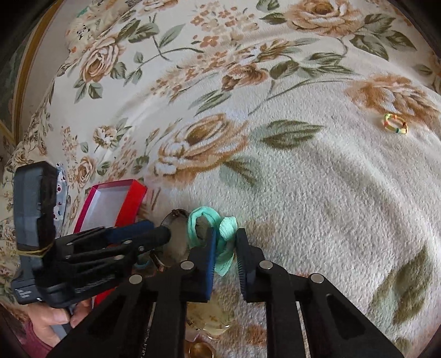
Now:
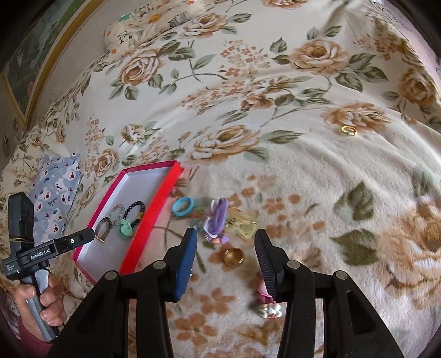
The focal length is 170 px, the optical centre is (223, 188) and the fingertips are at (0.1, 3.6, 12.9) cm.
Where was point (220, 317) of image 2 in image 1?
out of view
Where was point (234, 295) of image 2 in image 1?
out of view
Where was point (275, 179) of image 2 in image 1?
[272, 236]
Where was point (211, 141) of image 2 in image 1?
[177, 145]
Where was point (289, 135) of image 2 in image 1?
[298, 130]
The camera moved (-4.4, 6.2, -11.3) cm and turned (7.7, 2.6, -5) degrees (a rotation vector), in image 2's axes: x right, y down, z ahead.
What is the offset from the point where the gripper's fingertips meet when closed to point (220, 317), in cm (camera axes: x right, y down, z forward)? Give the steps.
Same point in image 1: out of view, so can't triangulate
Estimated depth ≈ 13.1 cm
Right of the camera ≈ -0.3 cm
Down from the camera ≈ 12.6 cm
From the fingertips = (right, down, depth) − fingertips = (-0.3, 12.6, 13.1) − (0.1, 3.6, 12.9) = (-0.4, 9.0, 0.2) cm
If I closed now, would that point be between the fingertips? no
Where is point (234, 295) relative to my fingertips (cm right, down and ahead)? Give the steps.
Same point in image 1: out of view, so can't triangulate
Estimated depth ≈ 14.5 cm
Right of the camera ≈ 1.0 cm
Down from the camera ≈ 10.6 cm
From the fingertips = (right, down, depth) − fingertips = (1.0, 10.6, 14.5) − (0.1, 3.6, 12.9) = (0.9, 7.0, 1.6) cm
If I closed now, would that point be between the fingertips? no
